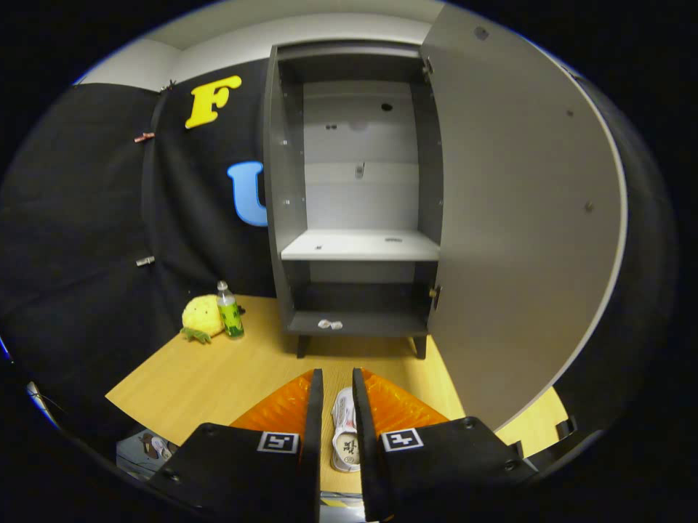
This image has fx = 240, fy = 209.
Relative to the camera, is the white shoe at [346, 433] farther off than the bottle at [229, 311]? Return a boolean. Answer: false
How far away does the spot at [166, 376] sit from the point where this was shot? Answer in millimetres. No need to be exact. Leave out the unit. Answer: 424
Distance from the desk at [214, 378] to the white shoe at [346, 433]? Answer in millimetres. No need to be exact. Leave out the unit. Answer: 369
